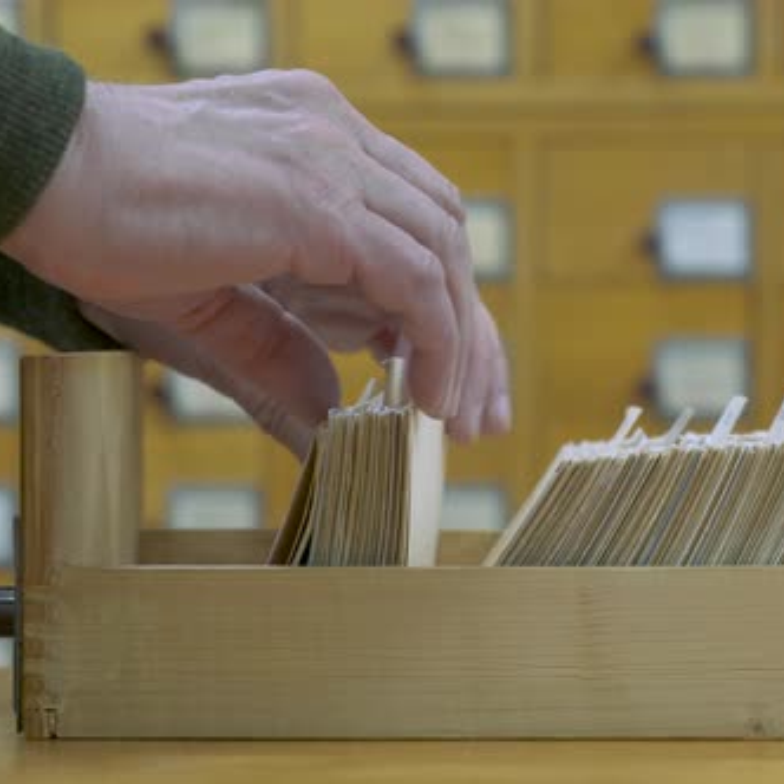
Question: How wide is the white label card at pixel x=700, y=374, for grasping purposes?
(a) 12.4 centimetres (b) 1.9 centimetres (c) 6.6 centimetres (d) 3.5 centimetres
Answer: c

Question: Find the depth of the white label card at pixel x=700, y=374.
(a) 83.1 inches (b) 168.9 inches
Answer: a

